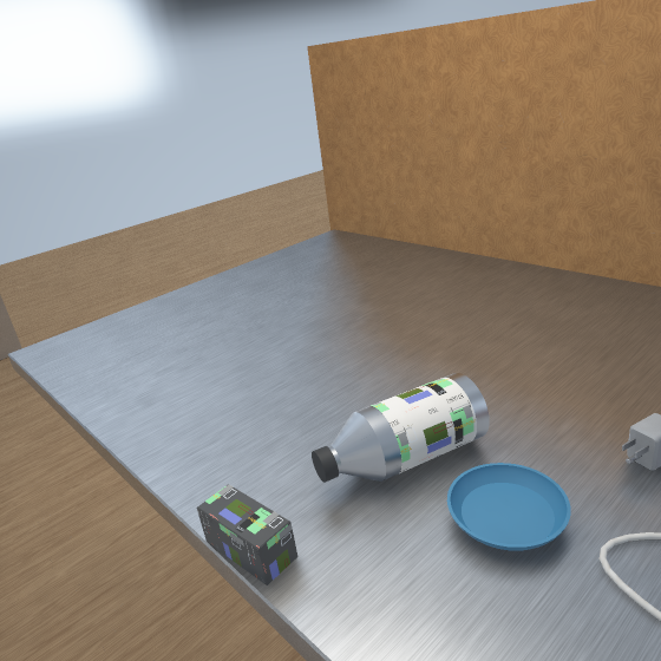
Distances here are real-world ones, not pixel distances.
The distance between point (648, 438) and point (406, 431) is 21 centimeters.
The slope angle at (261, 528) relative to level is 0 degrees.
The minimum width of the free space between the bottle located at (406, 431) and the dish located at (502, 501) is 3 centimeters.
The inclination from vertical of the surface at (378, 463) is 5 degrees.
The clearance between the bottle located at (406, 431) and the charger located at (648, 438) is 12 centimeters.
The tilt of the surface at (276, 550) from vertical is 0 degrees.
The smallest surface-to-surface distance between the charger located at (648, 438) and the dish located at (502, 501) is 7 centimeters.
